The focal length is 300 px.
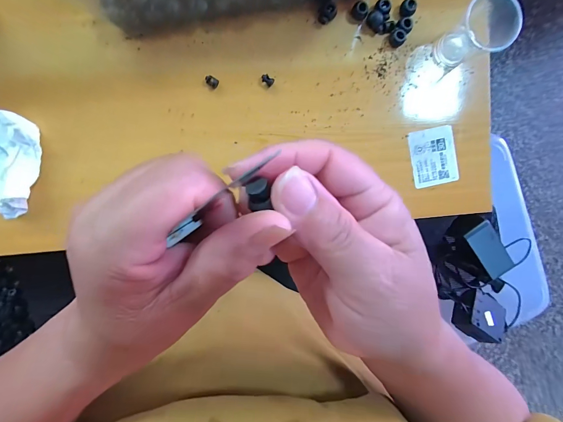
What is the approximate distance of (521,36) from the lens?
2.663ft

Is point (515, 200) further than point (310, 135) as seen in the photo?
Yes

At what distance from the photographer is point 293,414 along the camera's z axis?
182 millimetres

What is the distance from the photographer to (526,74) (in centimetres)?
85.3

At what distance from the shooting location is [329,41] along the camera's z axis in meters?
0.298

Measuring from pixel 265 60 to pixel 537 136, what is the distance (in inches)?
37.24

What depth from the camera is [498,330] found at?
0.538m

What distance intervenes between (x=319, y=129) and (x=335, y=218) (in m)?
0.211

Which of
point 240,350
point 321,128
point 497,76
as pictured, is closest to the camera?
point 240,350

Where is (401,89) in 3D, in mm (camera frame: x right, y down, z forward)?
(123, -125, 305)

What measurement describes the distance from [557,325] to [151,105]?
48.42 inches

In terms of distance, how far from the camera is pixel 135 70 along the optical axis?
11.35 inches

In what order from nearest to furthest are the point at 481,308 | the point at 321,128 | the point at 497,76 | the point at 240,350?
the point at 240,350 < the point at 321,128 < the point at 481,308 < the point at 497,76

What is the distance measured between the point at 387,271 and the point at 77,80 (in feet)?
1.091

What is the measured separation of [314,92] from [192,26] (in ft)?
0.439

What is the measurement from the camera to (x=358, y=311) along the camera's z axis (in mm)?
120

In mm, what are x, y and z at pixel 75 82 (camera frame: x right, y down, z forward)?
(-201, -125, 289)

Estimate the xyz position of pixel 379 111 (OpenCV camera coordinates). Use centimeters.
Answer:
(10.1, -10.3, 30.6)

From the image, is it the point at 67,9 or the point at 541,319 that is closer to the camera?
the point at 67,9

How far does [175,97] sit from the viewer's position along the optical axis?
29.1 cm

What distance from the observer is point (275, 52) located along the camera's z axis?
29.6 cm

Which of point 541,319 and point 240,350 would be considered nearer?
point 240,350

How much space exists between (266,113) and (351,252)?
0.736 feet
